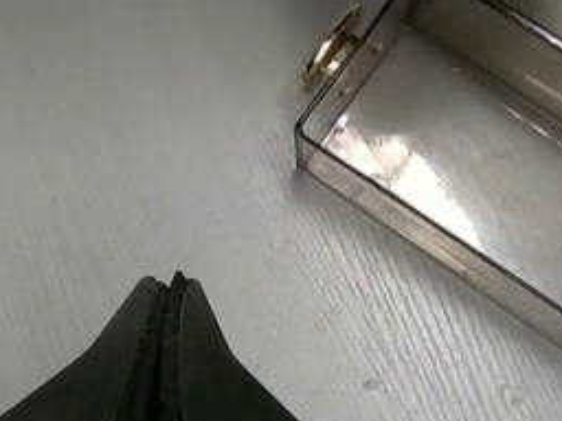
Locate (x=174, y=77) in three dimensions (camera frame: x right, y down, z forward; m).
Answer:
(-0.047, -0.057, 0.369)

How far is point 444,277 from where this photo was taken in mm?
353

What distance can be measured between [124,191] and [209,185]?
0.036 metres

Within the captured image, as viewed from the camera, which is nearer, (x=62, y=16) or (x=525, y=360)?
(x=525, y=360)

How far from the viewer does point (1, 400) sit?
34.6 centimetres

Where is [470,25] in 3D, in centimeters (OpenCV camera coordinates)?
(7.4, -7.3, 34.5)

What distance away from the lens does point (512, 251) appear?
1.163 feet

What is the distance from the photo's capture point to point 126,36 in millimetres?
373

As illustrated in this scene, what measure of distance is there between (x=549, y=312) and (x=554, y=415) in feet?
0.194

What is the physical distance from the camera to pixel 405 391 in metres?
0.345

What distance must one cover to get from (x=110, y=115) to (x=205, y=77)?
4.4 cm

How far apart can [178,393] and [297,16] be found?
298mm

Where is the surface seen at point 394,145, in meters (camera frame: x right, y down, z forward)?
(0.046, -0.027, 0.363)

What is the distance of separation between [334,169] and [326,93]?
39mm

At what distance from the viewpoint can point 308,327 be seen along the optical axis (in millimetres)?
350

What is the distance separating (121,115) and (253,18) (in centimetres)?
7.1

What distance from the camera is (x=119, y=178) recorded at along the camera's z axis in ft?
1.187

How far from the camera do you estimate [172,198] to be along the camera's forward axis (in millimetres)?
360

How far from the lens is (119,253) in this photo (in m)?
0.356
